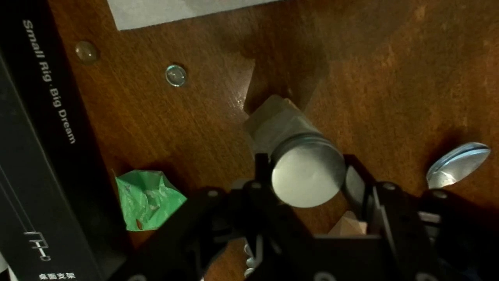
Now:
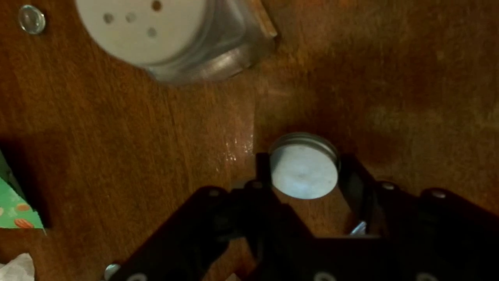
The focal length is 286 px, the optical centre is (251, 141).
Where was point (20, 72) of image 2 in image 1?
[165, 114]
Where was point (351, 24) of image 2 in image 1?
[424, 33]
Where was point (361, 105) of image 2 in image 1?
[432, 85]
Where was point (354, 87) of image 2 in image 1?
[427, 74]
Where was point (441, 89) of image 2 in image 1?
[485, 64]
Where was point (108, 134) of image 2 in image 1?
[244, 143]
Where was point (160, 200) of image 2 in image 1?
hidden
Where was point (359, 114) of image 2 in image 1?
[431, 91]
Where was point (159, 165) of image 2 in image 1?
hidden
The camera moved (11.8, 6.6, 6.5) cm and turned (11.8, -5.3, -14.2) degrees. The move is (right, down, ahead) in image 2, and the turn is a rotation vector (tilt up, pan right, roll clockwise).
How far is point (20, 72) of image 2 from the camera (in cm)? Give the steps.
Same point in image 1: (165, 114)
Lens distortion: small
Corrected for the turn = (165, 114) rotated by (-11.8, 5.3, 14.2) degrees = (195, 156)
Parallax in x = 195 - 20 = 175 px
Pixels from centre = 195 - 251 = -56 px
Depth = (focal length × move right - pixels from centre × move ahead) / parallax = (286 × 11.8 - (-56) × 6.5) / 175 = (3374.8 - (-364)) / 175 = 3738.8 / 175 = 21.4 cm
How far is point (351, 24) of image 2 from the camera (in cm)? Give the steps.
Same point in image 1: (424, 33)
Lens distortion: small
Corrected for the turn = (424, 33) rotated by (-11.8, 5.3, 14.2) degrees = (469, 140)
Parallax in x = 469 - 351 = 118 px
Pixels from centre = 469 - 251 = 218 px
Depth = (focal length × move right - pixels from centre × move ahead) / parallax = (286 × 11.8 - 218 × 6.5) / 118 = (3374.8 - 1417) / 118 = 1957.8 / 118 = 16.6 cm
